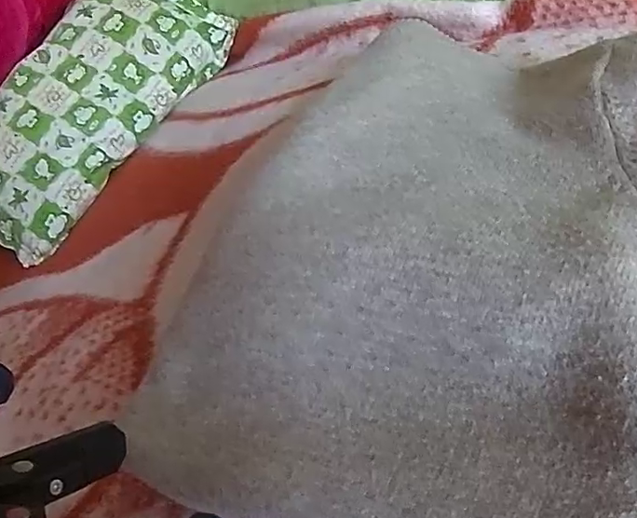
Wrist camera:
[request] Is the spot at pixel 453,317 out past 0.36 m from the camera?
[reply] no
